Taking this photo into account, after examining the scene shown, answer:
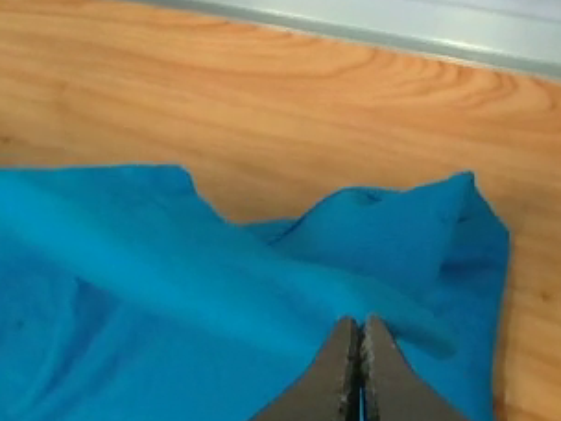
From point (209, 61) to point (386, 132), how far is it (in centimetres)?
11.1

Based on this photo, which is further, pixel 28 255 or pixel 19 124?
pixel 19 124

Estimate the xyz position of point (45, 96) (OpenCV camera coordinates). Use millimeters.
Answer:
(-134, -65, 431)

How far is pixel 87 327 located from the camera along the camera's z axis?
1.219ft

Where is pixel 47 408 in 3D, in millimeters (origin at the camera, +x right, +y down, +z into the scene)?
(-113, 97, 360)

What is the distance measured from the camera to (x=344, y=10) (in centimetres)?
36.2

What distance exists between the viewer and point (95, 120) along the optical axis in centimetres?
41.1

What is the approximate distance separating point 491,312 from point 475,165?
6.8cm

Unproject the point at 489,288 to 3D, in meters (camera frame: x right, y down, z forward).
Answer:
(0.089, 0.033, 0.295)

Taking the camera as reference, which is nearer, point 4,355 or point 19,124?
point 4,355

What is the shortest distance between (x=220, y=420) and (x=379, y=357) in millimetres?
230

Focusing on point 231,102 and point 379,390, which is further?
point 231,102

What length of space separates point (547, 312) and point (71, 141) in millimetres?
271

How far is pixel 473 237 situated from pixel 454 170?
0.113 feet

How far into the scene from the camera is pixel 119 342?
1.191 feet

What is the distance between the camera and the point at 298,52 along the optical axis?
37.2cm

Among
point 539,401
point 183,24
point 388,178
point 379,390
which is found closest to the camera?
point 379,390

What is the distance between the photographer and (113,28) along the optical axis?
1.399ft

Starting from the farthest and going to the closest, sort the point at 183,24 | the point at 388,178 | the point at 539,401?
the point at 183,24 → the point at 388,178 → the point at 539,401

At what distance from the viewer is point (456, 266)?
11.90 inches

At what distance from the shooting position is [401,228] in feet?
1.010

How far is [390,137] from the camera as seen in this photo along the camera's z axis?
337 mm

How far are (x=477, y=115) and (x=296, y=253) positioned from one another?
104 mm
